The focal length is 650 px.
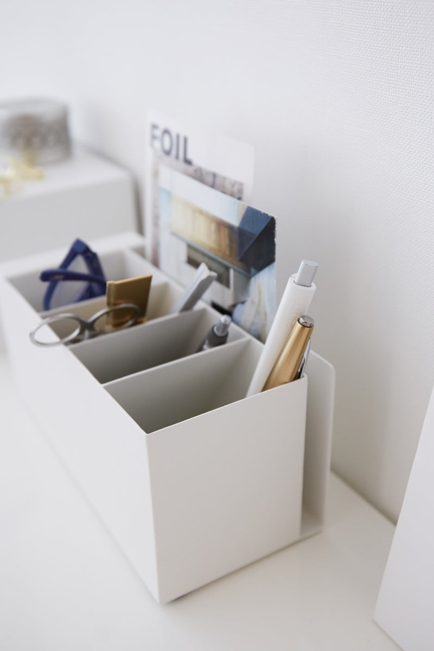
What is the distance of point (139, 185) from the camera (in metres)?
0.76

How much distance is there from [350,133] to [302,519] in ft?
0.91

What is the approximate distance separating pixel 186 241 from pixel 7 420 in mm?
237

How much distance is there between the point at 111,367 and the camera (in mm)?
505

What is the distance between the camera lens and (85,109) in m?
0.83

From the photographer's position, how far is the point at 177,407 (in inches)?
18.4

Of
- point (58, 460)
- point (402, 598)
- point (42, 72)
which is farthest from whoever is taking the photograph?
point (42, 72)

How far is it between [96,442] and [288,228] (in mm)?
218

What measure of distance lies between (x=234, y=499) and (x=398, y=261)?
0.60 ft

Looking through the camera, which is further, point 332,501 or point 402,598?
point 332,501

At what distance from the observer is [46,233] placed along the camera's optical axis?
2.39 feet

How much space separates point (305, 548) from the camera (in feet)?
1.52

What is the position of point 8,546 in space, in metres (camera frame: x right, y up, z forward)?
(-0.15, -0.16, 0.47)

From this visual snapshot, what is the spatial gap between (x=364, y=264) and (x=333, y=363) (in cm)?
10

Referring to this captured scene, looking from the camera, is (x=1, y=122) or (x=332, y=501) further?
(x=1, y=122)

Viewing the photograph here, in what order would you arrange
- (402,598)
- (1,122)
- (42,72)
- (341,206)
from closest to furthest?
(402,598) < (341,206) < (1,122) < (42,72)

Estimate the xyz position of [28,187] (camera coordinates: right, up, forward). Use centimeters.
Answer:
(-21, 15, 73)

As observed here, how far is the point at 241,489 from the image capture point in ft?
1.36

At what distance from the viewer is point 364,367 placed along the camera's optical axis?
1.55 feet

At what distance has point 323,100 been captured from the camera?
438 mm

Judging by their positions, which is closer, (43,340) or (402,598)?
(402,598)

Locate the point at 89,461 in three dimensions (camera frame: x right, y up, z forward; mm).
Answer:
(-92, -98, 469)

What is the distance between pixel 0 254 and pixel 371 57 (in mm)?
465
